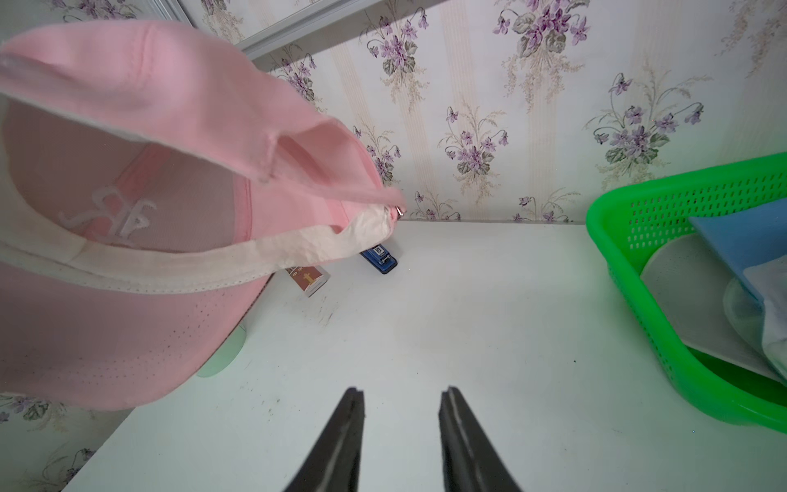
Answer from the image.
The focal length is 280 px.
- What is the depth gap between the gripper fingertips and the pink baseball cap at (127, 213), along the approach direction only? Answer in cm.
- 10.5 centimetres.
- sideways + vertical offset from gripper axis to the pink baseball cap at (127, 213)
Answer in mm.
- It's 177 millimetres to the left and 24 millimetres up in the gripper's frame.
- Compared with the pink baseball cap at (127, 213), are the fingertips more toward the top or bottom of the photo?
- The fingertips are nearer the bottom of the photo than the pink baseball cap at (127, 213).
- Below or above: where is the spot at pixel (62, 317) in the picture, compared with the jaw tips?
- The spot at pixel (62, 317) appears above the jaw tips in the picture.
